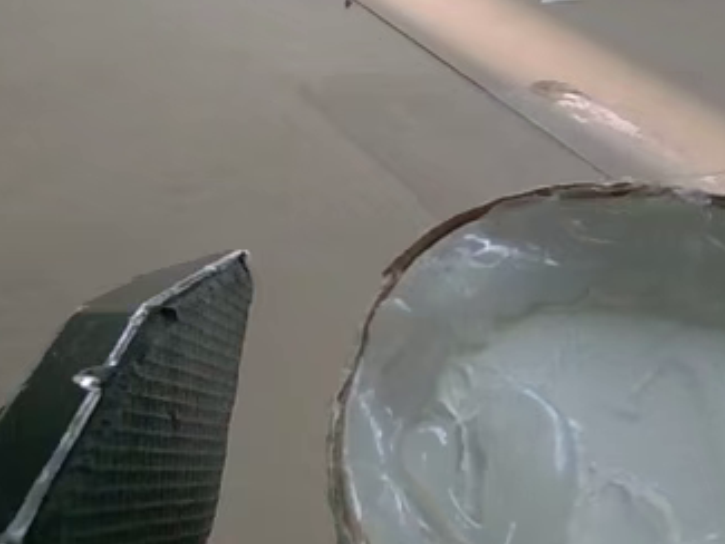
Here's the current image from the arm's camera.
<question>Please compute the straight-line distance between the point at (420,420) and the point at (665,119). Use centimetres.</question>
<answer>16.7 cm</answer>
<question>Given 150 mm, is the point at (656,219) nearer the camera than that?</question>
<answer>yes</answer>
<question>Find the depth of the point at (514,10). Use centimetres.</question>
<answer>26.3 cm</answer>
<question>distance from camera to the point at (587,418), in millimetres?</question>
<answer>74 mm</answer>
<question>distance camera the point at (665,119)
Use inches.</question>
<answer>8.5 in</answer>
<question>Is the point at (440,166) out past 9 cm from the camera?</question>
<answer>yes</answer>
